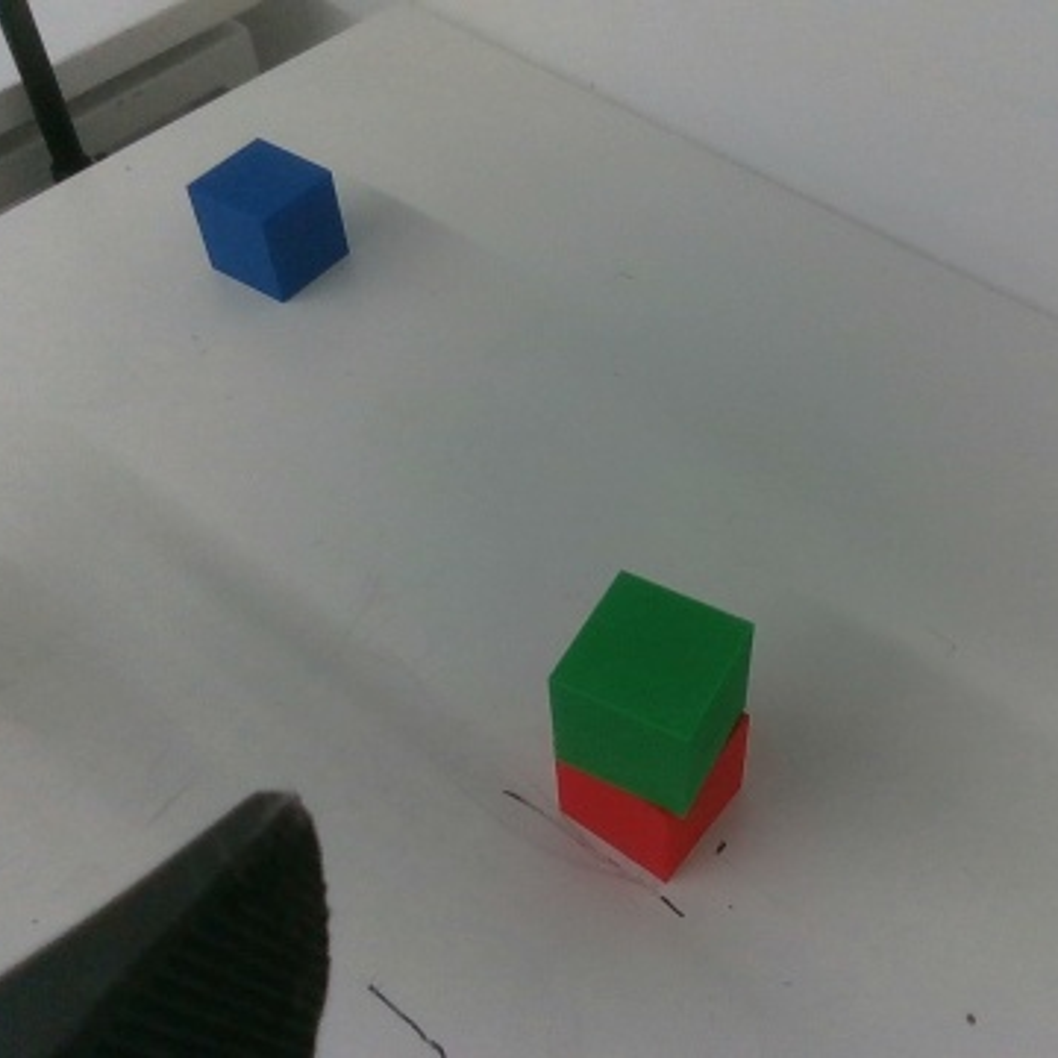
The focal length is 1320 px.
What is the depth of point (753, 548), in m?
0.578
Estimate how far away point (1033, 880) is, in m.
0.481
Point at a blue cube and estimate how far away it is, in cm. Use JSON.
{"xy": [265, 207], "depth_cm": 64.0}
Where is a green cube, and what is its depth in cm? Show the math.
Pixel: (656, 659)
Endpoints: (605, 781), (690, 600)
Apparent size = √((690 - 605)² + (781 - 600)²) = 200 px
Real size ≈ 6.8 cm
Distance from the camera = focal length · real size / apparent size = 1320 · 6.8 / 200 = 44.9 cm
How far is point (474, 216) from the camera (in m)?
0.726
